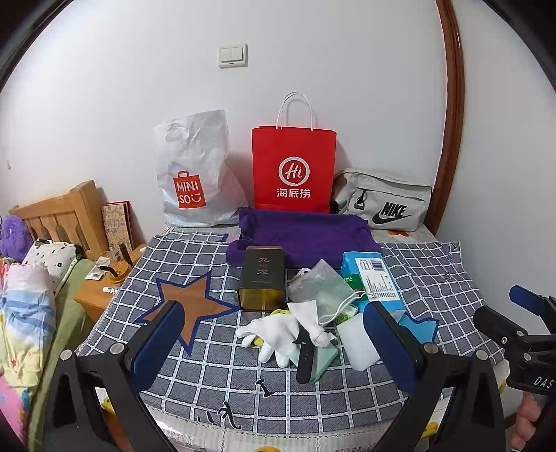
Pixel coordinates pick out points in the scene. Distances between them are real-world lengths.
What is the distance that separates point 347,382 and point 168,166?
1.989 feet

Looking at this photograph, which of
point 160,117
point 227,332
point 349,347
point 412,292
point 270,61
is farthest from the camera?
point 160,117

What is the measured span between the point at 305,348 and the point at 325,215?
42.4 cm

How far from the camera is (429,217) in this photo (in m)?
0.73

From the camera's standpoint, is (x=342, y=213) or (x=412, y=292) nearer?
(x=412, y=292)

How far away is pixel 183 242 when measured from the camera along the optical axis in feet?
1.75

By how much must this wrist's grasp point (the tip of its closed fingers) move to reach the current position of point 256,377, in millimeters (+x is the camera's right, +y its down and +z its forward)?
(-26, 164, 136)

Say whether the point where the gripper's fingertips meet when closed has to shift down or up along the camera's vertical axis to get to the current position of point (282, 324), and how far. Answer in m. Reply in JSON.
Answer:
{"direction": "down", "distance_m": 0.085}

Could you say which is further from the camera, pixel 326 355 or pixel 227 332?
pixel 227 332

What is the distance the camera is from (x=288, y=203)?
24.39 inches

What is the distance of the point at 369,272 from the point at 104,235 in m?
1.03

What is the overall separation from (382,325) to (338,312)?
0.759 feet

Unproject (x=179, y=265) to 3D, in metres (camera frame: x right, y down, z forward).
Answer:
(-0.225, 0.057, 0.469)

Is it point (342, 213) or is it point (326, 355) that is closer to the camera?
point (326, 355)

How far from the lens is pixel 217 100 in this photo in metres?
0.55

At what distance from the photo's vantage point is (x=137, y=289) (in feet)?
1.25

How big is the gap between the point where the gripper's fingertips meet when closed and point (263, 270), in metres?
0.25

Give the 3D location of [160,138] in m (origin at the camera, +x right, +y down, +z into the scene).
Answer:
(-0.296, -0.267, 0.451)

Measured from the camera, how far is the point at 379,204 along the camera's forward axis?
1.910 feet

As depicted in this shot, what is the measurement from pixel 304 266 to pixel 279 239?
0.410 ft

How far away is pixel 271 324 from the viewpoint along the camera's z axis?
0.29 metres

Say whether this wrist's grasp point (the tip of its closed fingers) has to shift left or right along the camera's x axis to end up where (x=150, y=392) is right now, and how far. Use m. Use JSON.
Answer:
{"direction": "left", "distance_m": 0.181}

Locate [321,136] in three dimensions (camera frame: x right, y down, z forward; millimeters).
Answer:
(125, -280, 508)

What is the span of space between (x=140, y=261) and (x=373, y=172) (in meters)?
0.69

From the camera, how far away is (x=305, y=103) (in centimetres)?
55.7

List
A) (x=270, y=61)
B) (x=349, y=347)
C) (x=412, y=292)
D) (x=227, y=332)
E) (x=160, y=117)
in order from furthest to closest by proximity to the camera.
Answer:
1. (x=160, y=117)
2. (x=270, y=61)
3. (x=412, y=292)
4. (x=227, y=332)
5. (x=349, y=347)

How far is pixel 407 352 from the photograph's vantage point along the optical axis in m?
0.06
